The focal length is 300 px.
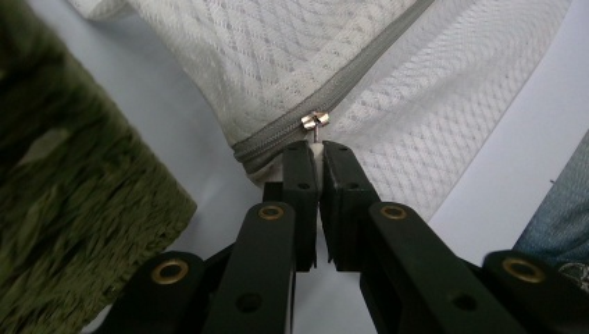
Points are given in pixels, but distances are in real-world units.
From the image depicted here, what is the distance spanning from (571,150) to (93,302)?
24.4 centimetres

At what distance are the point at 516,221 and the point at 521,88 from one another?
0.259 feet

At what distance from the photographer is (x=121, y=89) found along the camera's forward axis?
5.64 inches

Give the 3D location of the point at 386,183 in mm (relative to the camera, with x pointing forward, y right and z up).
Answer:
(135, 41, -7)

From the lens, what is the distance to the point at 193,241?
0.131m

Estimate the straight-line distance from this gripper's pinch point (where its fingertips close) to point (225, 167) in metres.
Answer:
0.051

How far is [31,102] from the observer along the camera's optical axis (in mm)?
33

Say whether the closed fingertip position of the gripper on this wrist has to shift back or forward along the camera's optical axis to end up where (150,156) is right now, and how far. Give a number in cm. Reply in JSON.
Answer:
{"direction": "back", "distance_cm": 4.6}

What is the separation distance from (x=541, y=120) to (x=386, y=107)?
0.102m

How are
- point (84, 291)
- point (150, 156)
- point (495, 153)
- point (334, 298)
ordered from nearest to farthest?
point (150, 156) → point (84, 291) → point (334, 298) → point (495, 153)

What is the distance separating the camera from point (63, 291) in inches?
2.98

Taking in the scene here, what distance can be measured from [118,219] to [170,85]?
9.1 cm

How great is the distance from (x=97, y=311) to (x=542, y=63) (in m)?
0.265

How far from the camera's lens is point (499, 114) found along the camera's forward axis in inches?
6.52

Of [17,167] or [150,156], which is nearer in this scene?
[17,167]

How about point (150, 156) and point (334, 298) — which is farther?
point (334, 298)

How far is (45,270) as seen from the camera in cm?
5.8

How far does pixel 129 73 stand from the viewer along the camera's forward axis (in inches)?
5.75

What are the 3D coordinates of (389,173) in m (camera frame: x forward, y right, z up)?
(0.137, 0.043, -0.003)

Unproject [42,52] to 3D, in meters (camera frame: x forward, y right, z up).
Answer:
(0.031, -0.026, 0.012)

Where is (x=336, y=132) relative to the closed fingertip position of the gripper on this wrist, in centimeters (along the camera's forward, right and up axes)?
(1.8, 0.8, 1.7)

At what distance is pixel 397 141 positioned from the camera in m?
0.143

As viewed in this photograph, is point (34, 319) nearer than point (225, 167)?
Yes

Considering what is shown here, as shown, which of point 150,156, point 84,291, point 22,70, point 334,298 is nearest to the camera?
point 22,70

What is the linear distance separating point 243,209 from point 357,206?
72 mm

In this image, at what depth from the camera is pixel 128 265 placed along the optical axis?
0.367ft

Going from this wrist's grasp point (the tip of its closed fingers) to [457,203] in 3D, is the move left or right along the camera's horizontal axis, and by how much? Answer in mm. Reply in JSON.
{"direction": "right", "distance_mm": 73}
